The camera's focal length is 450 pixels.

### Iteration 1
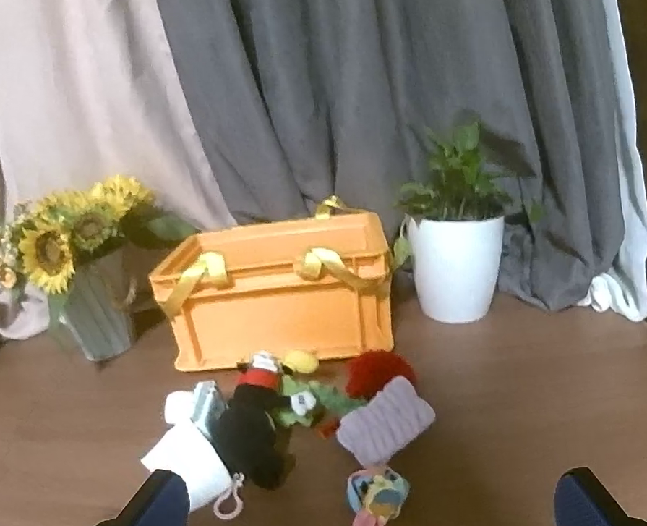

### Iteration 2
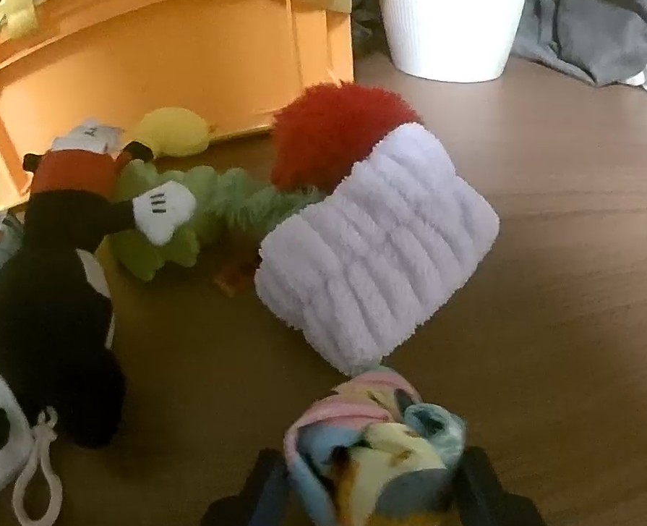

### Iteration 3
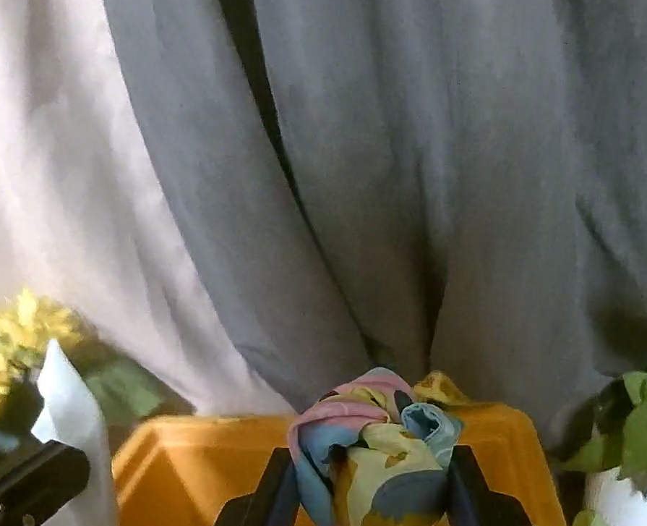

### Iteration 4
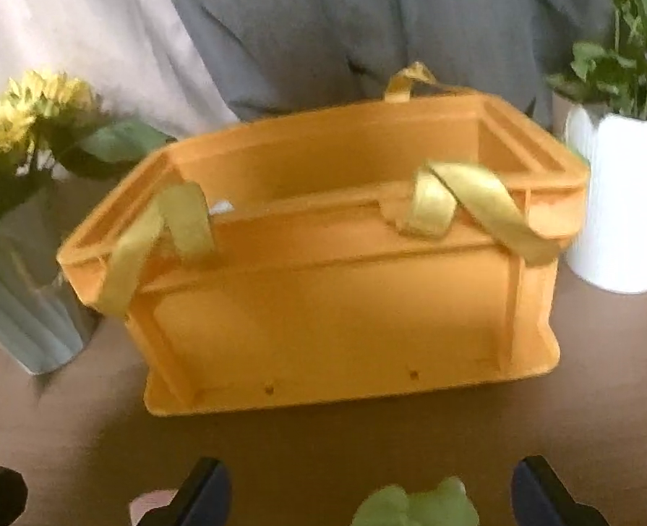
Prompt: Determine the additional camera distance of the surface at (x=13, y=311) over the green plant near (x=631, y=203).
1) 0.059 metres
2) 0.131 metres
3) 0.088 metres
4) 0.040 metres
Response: 1

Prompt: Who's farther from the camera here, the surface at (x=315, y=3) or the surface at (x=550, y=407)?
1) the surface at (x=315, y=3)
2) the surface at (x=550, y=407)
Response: 1

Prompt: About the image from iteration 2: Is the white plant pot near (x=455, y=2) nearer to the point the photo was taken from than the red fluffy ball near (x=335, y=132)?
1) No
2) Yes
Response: 1

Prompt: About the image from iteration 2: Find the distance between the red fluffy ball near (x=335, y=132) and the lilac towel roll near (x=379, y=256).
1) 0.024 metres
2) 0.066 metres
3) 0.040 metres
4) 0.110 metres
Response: 2

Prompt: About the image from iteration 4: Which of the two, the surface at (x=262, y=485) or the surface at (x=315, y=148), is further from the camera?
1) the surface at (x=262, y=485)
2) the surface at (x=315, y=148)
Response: 2

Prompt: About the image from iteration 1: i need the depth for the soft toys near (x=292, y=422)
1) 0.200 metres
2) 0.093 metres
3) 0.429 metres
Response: 3

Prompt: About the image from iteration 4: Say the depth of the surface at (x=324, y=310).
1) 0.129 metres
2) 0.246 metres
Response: 2

